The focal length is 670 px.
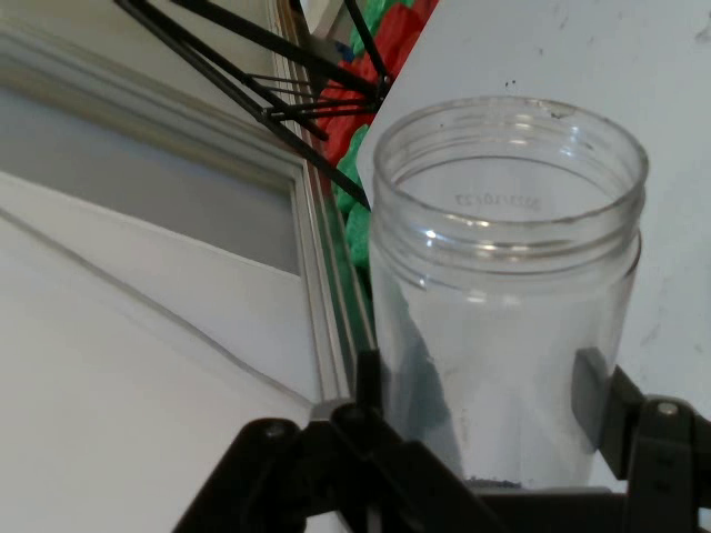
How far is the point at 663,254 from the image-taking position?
0.347 metres

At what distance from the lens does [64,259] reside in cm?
74.3

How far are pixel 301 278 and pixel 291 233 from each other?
0.136m

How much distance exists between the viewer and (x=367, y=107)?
3.106 feet

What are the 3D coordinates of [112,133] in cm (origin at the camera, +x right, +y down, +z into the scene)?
(-36.6, -20.2, 102.3)

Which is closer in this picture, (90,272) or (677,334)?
(677,334)

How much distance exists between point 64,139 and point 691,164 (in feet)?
2.733

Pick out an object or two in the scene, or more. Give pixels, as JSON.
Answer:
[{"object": "open jar", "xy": [504, 290]}]

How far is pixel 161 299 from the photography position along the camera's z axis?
0.769 m

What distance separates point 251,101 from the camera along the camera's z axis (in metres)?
0.809

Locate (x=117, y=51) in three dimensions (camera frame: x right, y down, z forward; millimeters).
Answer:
(-454, -413, 1297)

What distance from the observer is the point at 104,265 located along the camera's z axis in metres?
0.766

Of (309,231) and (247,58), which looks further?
(247,58)

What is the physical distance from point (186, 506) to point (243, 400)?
0.149 meters

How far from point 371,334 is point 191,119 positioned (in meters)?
0.515

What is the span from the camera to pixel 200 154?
109.2cm

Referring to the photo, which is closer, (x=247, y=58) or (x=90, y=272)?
(x=90, y=272)

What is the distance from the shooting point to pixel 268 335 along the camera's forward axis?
809mm
